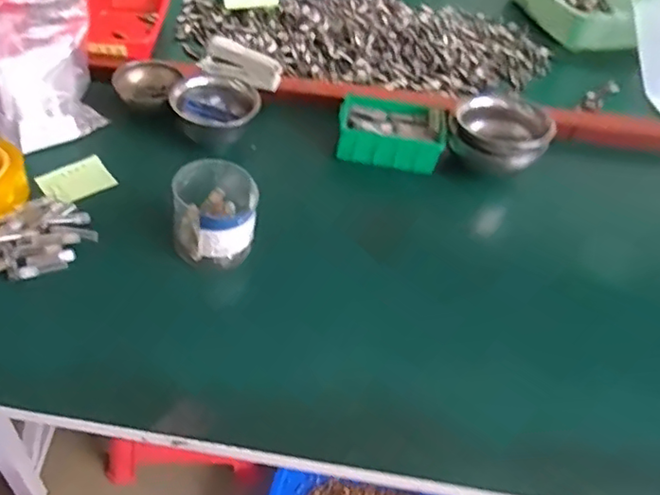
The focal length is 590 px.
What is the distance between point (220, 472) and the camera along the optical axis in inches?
46.10

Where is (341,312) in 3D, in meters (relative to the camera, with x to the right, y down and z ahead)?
(0.015, 0.129, 1.177)

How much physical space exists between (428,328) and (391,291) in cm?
9.5

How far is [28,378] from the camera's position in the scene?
0.92 metres

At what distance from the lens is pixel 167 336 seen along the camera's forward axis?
1.10 m

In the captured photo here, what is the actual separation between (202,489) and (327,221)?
59.1 cm

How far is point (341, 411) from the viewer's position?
3.772ft

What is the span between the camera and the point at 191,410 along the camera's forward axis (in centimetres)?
109.4

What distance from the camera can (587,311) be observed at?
3.558ft

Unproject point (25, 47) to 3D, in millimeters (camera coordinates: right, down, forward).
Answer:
(-414, -273, 764)

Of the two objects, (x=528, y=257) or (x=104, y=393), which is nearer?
(x=104, y=393)

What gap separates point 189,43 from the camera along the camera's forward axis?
103.9cm

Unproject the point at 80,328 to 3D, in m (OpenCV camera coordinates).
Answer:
(-0.430, 0.140, 0.960)

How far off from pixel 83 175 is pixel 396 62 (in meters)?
0.55

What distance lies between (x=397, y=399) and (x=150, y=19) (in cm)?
81.8

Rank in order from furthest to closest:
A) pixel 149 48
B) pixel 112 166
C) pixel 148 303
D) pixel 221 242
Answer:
1. pixel 148 303
2. pixel 149 48
3. pixel 112 166
4. pixel 221 242

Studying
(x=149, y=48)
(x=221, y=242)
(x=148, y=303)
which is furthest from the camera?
(x=148, y=303)

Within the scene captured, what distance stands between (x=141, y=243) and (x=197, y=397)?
0.33 m

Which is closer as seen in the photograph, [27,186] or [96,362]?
[27,186]

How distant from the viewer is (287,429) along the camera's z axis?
1.14 m

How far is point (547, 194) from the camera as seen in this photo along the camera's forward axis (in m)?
1.13

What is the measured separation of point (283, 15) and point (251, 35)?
6.5 centimetres
